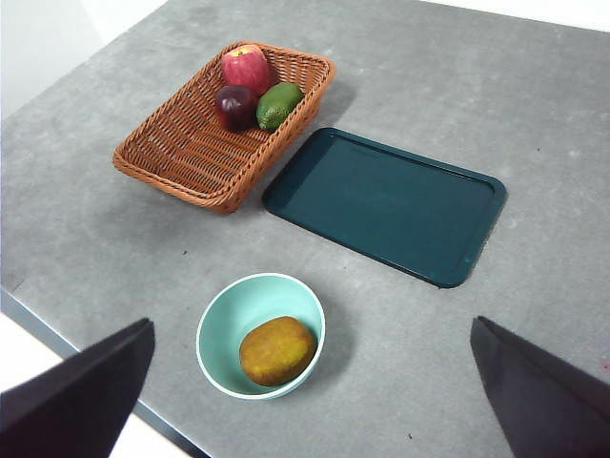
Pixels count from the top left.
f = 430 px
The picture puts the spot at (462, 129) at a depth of fifty-eight centimetres.
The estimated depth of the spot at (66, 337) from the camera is forty-eight centimetres.
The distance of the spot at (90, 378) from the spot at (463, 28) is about seventy-eight centimetres.
